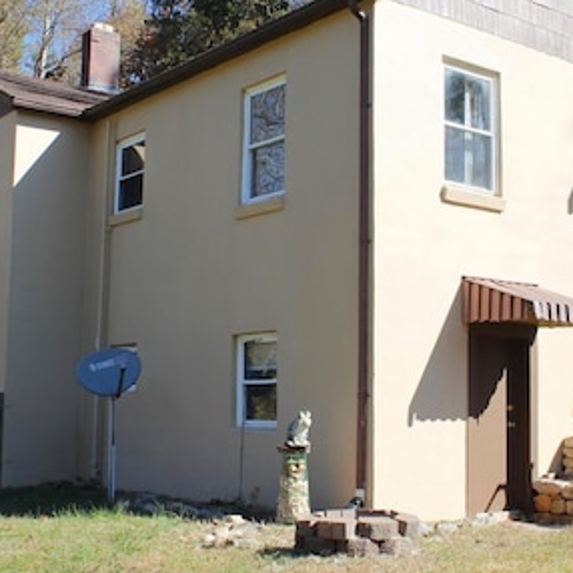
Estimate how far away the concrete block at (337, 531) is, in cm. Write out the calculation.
Endpoints: (316, 529), (355, 531)
Actual size ≈ 30.7 cm
Size in pixels = sqrt((355 - 316)^2 + (531 - 529)^2) = 39 px
Focal length ≈ 1090 px
Depth = focal length * actual size / size in pixels = 1090 * 30.7 / 39 = 858.0 cm
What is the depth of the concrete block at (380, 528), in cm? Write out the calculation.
Endpoints: (356, 529), (398, 529)
Actual size ≈ 33.1 cm
Size in pixels = 398 - 356 = 42 px
Depth = focal length * actual size / size in pixels = 1090 * 33.1 / 42 = 859.0 cm
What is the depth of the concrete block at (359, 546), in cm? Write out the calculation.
Endpoints: (341, 545), (380, 549)
Actual size ≈ 30.6 cm
Size in pixels = sqrt((380 - 341)^2 + (549 - 545)^2) = 39 px
Depth = focal length * actual size / size in pixels = 1090 * 30.6 / 39 = 855.2 cm
